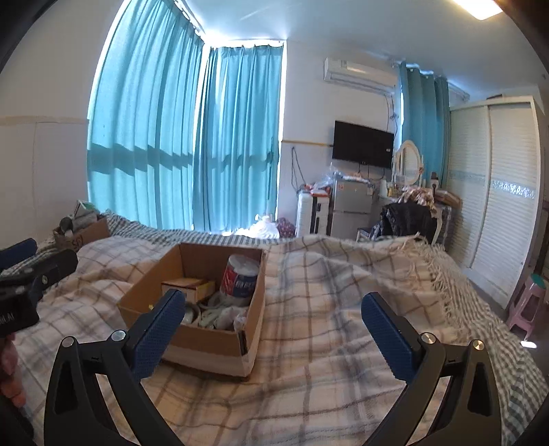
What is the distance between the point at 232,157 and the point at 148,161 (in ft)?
3.66

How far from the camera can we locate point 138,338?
0.200 ft

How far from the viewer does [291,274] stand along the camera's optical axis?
0.47m

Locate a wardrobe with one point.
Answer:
(494, 212)

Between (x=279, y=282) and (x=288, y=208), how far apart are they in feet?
6.33

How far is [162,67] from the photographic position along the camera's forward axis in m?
1.12

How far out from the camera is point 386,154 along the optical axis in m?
2.06

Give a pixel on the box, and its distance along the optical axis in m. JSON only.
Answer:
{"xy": [191, 309], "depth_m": 0.345}

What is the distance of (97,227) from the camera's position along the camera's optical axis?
0.57 metres

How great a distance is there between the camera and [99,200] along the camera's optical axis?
0.86 m

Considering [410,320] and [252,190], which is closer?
[410,320]

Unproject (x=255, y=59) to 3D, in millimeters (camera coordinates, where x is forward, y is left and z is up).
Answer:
(1912, 228, 2051)

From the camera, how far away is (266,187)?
240.8cm

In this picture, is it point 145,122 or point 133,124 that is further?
point 145,122

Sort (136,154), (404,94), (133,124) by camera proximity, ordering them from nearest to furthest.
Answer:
(133,124) → (136,154) → (404,94)

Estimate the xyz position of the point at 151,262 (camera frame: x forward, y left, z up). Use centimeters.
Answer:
(43.6, 28.9, -7.5)

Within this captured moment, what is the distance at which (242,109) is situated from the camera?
212.0 cm

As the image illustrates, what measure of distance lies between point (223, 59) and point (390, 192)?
2.51 meters

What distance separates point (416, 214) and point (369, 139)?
124.1cm
